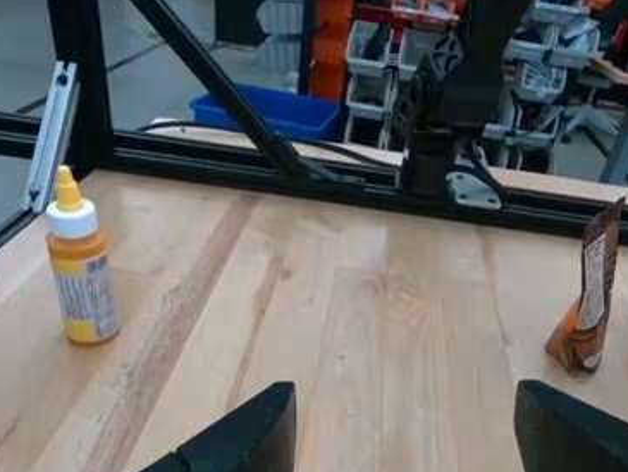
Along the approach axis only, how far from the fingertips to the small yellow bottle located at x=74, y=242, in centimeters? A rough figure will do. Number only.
23

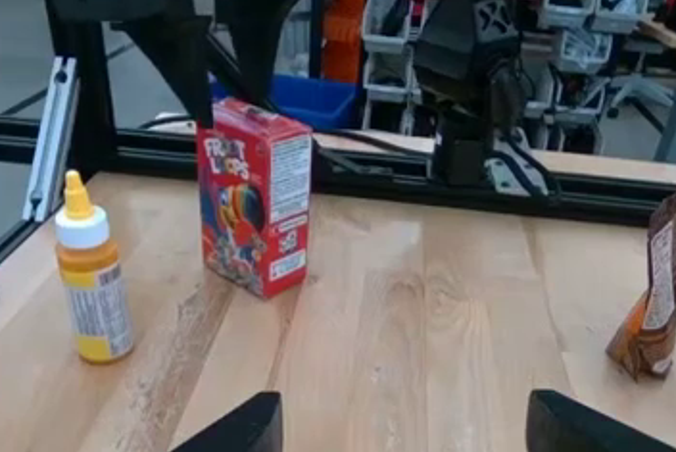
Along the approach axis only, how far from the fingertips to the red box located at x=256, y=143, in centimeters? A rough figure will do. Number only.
31

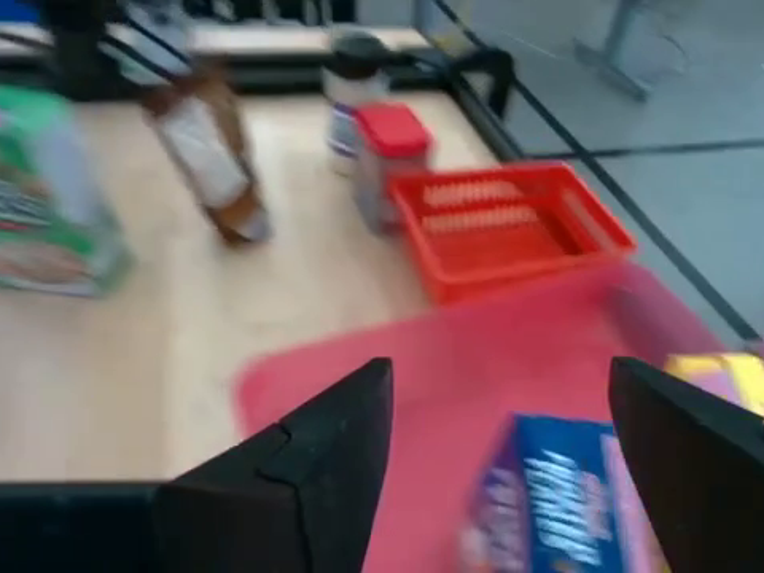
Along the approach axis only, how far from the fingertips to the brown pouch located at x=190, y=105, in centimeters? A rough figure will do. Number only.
24

